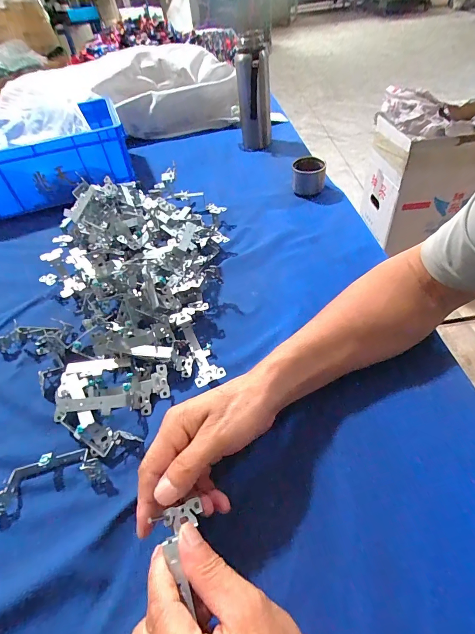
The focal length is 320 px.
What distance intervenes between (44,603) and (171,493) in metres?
0.136

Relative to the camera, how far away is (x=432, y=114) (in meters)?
1.058

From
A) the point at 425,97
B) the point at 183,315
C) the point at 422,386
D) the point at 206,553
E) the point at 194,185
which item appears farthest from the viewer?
the point at 425,97

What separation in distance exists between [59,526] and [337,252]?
0.487m

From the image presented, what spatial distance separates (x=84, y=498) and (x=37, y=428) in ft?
0.336

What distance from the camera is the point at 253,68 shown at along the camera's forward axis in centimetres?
70.0

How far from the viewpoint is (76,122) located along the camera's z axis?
25.88 inches

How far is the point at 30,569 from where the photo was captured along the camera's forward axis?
0.264 m

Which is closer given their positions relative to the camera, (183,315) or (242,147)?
(183,315)

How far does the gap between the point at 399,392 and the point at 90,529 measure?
0.322 meters

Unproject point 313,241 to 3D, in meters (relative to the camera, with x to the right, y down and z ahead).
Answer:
(0.126, -0.125, 0.537)

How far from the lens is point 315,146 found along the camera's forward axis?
242.1 cm

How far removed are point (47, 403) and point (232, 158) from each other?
0.691m

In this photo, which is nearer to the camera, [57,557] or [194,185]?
[57,557]

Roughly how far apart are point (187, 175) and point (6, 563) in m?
0.743

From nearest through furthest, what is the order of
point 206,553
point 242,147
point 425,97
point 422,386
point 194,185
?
point 206,553 < point 422,386 < point 194,185 < point 242,147 < point 425,97

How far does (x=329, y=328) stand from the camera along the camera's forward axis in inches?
12.98

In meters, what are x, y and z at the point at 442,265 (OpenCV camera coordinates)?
(0.205, -0.051, 0.323)

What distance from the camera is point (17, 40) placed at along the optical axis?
1.984m

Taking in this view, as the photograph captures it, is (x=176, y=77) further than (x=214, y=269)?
Yes

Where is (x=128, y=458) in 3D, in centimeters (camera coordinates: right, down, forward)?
(-10.9, 14.0, 32.2)

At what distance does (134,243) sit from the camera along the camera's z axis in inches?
18.87

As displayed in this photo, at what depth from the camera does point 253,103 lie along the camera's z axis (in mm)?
751
